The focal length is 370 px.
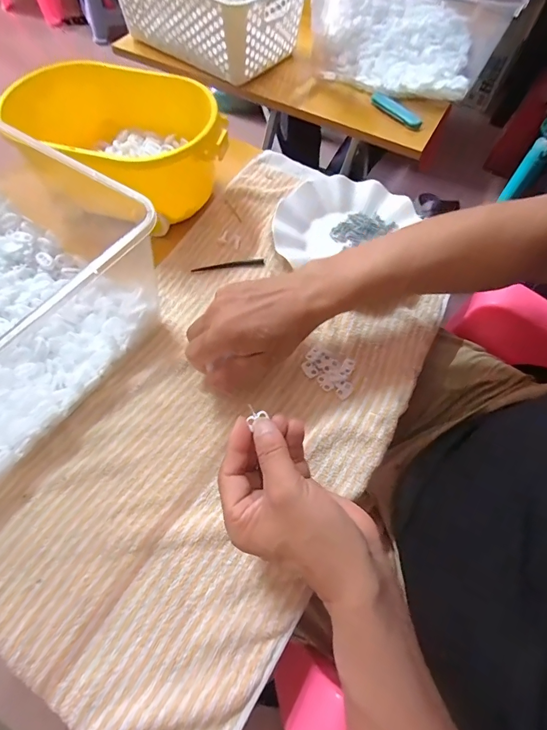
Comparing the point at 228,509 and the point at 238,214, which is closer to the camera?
the point at 228,509

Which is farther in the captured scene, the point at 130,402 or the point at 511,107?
the point at 511,107

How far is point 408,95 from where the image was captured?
0.609 meters

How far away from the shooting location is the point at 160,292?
1.386 feet

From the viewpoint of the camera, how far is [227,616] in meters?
0.283

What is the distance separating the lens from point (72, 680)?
0.263m

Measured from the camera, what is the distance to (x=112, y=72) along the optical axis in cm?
45.2

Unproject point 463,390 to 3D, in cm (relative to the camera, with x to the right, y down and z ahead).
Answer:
(22.1, 2.9, 43.4)

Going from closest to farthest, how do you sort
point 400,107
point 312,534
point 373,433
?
1. point 312,534
2. point 373,433
3. point 400,107

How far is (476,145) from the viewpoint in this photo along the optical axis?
1.231 m

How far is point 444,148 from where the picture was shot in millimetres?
1216

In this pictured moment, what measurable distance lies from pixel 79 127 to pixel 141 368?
0.378 metres

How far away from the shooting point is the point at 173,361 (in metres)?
0.381

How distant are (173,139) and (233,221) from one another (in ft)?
0.451

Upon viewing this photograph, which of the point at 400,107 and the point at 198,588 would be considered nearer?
the point at 198,588

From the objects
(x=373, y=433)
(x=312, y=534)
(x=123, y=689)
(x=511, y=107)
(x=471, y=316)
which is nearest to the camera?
(x=312, y=534)

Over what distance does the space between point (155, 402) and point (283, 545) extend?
7.59 inches

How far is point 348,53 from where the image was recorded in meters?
0.663

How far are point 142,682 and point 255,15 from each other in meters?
0.799

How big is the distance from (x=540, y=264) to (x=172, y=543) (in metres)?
0.393

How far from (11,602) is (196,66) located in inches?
31.98

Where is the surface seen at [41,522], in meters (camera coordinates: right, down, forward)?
(-0.193, 0.131, 0.309)

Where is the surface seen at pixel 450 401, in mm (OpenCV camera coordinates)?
(206, 42, 433)
